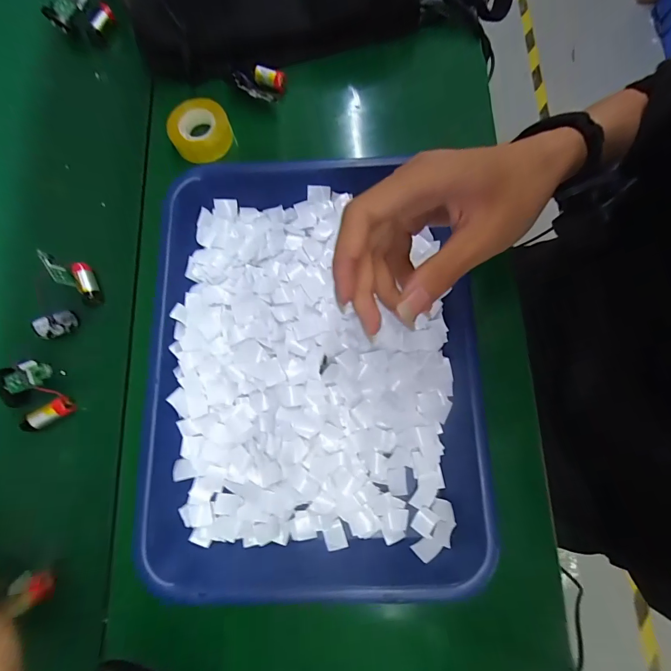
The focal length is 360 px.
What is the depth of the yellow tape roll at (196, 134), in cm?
34.5
